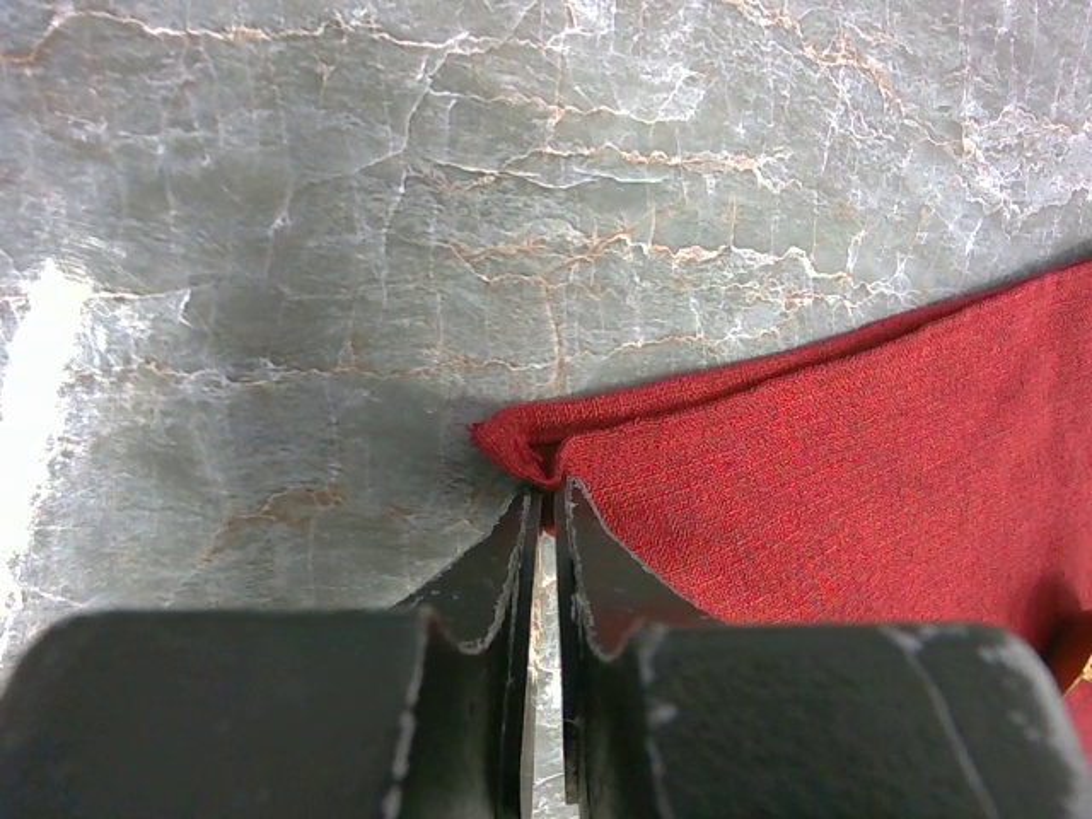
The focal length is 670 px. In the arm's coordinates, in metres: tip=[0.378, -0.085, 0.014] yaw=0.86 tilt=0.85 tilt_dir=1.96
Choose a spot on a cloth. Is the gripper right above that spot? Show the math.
Cloth: pixel (893, 470)
Where the gripper would land: (539, 490)
Error right in the image: about 0.123 m
Error up in the image: about -0.010 m (measured in the arm's xy plane; from this camera angle, the point appears above the landing spot)
Image right, in the arm's axes = (cos(yaw), sin(yaw)) = (cos(0.86), sin(0.86)) = (0.652, 0.758)
Image up, in the arm's axes = (-sin(yaw), cos(yaw)) = (-0.758, 0.652)
Move = error right * image right + error up * image up = 0.123 * (0.652, 0.758) + (-0.010) * (-0.758, 0.652) = (0.088, 0.087) m
New position = tip + move = (0.378, -0.085) + (0.088, 0.087) = (0.466, 0.002) m
Distance to move = sqrt(0.088^2 + 0.087^2) = 0.124 m
Lined up (within 0.02 m)? 0.124 >= 0.02, so no
